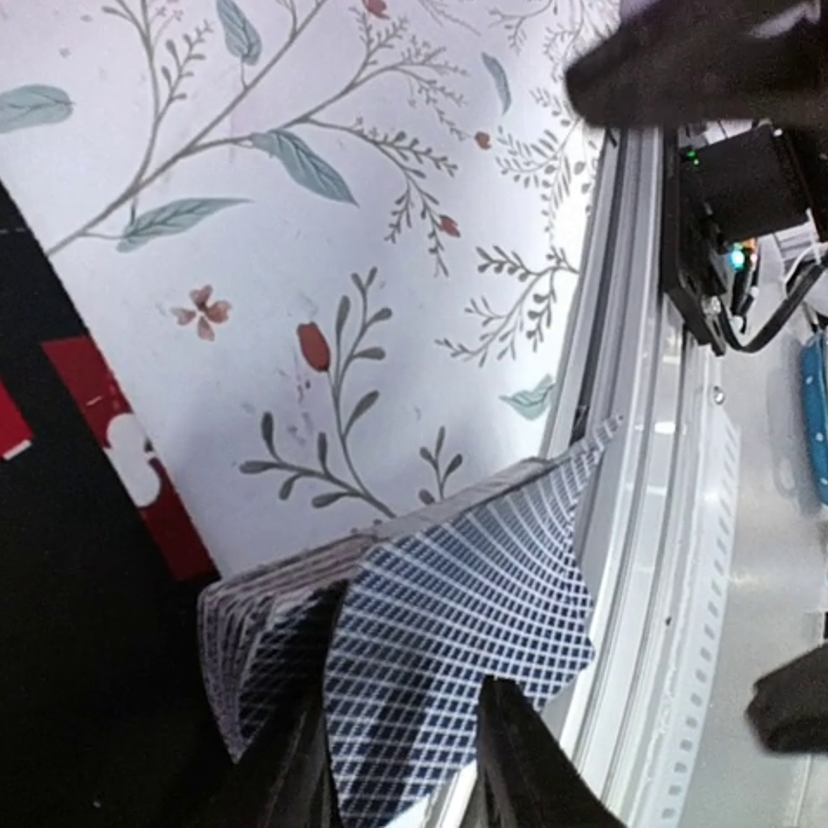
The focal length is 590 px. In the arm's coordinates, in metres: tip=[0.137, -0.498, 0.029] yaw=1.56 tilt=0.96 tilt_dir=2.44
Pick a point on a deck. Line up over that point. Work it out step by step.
Deck: pixel (444, 603)
Where the gripper would land: (401, 702)
Gap right in the picture ≈ 0.008 m
Gap up in the picture ≈ 0.018 m
Picture right, in the arm's axes = (cos(yaw), sin(yaw)) = (cos(1.56), sin(1.56)) = (0.011, 1.000)
Picture up, in the arm's axes = (-sin(yaw), cos(yaw)) = (-1.000, 0.011)
Move = gap right · picture right + gap up · picture up = 0.008 · (0.011, 1.000) + 0.018 · (-1.000, 0.011) = (-0.018, 0.008) m
New position = tip + move = (0.137, -0.498) + (-0.018, 0.008) = (0.119, -0.490) m
Distance to move = √((-0.018)² + 0.008²) = 0.01970 m
Already lined up (within 0.02 m)? 0.01970 < 0.02, so yes
